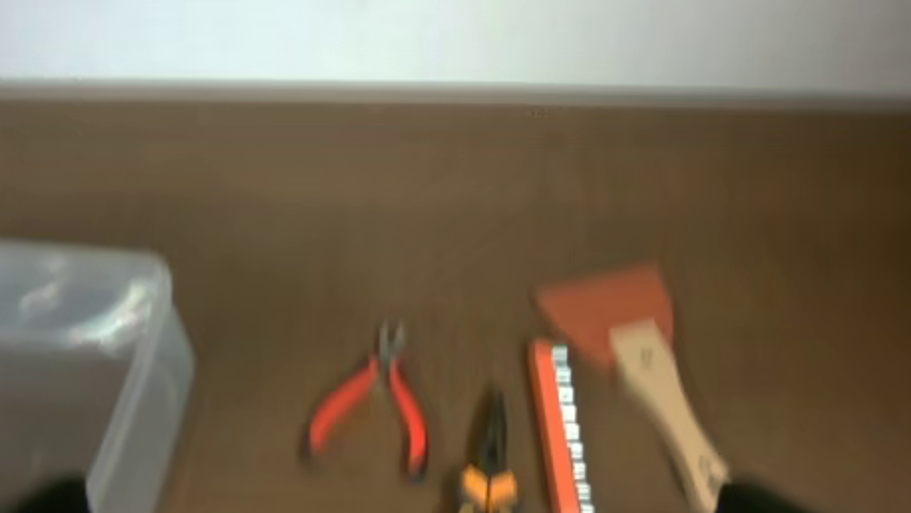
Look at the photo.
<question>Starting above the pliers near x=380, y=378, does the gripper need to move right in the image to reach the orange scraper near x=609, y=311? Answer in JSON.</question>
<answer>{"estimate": "yes"}</answer>
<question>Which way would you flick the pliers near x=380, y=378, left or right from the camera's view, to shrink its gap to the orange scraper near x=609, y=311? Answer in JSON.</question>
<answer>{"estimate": "right"}</answer>
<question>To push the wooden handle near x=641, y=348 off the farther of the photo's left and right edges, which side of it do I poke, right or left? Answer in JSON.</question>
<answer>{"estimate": "right"}</answer>
